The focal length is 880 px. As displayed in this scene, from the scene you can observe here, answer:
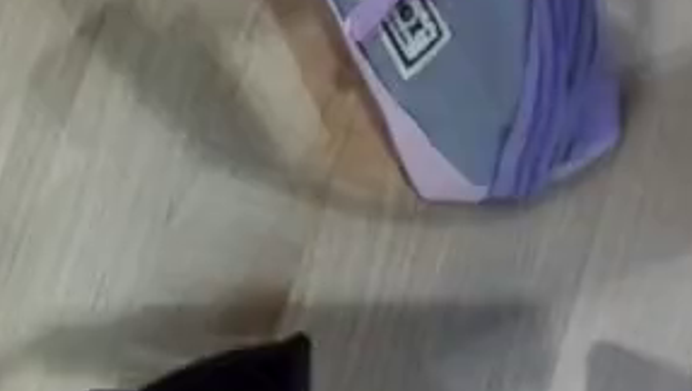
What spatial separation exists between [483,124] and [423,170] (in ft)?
0.120

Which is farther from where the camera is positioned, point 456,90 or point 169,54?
point 169,54

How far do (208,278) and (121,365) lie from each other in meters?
0.041

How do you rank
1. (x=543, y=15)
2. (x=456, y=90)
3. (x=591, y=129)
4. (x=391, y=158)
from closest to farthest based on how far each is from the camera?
(x=543, y=15), (x=456, y=90), (x=591, y=129), (x=391, y=158)

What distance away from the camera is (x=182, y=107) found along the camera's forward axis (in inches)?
11.98

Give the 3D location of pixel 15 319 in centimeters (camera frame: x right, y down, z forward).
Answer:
(-11.0, 4.1, 28.6)

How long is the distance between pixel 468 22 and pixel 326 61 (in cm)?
7.8

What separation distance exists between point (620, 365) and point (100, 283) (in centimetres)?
17.6

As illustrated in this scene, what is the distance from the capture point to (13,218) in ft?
0.962

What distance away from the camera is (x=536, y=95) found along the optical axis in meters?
0.239

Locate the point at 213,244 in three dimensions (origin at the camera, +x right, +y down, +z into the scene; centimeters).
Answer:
(-4.5, 1.7, 29.4)

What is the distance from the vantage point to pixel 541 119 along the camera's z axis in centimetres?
24.5

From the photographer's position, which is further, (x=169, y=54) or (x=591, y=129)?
(x=169, y=54)

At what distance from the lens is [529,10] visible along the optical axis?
0.230 metres

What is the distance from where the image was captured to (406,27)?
0.256m

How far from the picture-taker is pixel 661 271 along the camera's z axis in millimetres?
300

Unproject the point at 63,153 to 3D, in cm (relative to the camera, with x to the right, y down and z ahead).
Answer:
(-9.6, -1.4, 29.9)

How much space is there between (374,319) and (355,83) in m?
0.082

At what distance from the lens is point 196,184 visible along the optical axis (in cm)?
29.9

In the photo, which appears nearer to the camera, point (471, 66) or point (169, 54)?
point (471, 66)

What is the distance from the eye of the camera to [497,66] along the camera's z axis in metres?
0.240

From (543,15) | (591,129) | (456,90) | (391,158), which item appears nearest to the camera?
(543,15)

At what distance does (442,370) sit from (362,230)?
5.4 cm
